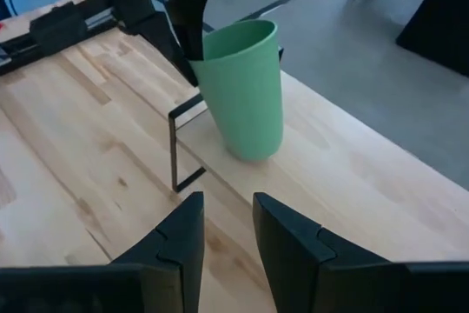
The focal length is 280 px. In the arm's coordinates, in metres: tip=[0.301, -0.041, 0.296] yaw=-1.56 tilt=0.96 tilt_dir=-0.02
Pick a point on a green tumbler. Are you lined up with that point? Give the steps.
Green tumbler: at (241, 87)
Where the gripper would land if lowered vertically: (208, 306)
Gap right in the picture ≈ 0.018 m
Gap up in the picture ≈ 0.138 m
Picture right, in the arm's axes = (cos(yaw), sin(yaw)) = (cos(-1.56), sin(-1.56)) = (0.011, -1.000)
Picture up, in the arm's axes = (-sin(yaw), cos(yaw)) = (1.000, 0.011)
Move = gap right · picture right + gap up · picture up = 0.018 · (0.011, -1.000) + 0.138 · (1.000, 0.011) = (0.138, -0.016) m
Target = tip + move = (0.301, -0.041) + (0.138, -0.016) = (0.439, -0.057) m
Distance to move = √(0.138² + (-0.016)²) = 0.139 m
Lined up (within 0.02 m)? 0.139 ≥ 0.02, so no
